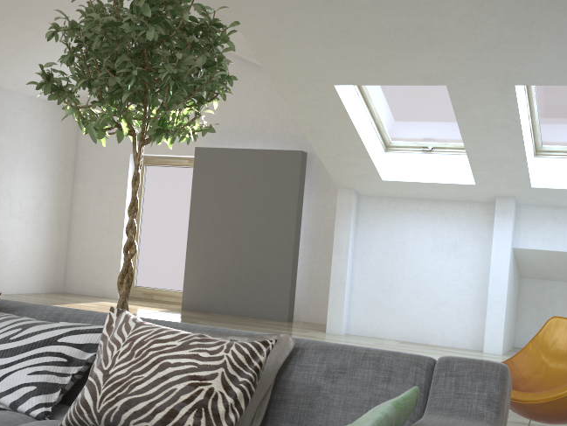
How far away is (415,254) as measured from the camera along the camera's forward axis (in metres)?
8.89

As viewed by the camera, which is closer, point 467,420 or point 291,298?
point 467,420

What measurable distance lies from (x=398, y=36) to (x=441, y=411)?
4.68 metres

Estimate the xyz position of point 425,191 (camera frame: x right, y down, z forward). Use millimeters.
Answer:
(1609, -246, 8701)

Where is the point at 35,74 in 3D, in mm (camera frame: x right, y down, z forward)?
(-3266, -1814, 10512)

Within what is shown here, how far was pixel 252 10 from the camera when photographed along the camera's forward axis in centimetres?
646

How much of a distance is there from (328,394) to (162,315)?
764 centimetres

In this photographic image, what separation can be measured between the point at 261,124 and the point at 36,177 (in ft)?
11.0

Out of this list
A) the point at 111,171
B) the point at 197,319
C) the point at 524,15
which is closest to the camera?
the point at 524,15

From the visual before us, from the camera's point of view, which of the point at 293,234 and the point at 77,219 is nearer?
the point at 293,234

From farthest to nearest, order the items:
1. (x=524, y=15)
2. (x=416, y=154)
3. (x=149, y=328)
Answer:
1. (x=416, y=154)
2. (x=524, y=15)
3. (x=149, y=328)

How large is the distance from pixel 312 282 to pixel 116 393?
27.2 ft

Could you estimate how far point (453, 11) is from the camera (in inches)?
230

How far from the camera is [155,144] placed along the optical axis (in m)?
11.5

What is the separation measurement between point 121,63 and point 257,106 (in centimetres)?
787

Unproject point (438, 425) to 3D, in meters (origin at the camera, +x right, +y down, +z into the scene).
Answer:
(0.39, 0.54, 1.93)

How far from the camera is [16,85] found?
35.0ft

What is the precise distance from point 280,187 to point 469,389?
8.22 meters

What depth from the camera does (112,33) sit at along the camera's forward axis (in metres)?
2.84

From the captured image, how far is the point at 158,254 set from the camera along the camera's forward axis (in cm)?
1157

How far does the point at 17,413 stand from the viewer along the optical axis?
7.49ft

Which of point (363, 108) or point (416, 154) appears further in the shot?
point (416, 154)

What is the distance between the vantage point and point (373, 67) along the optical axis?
6.77m
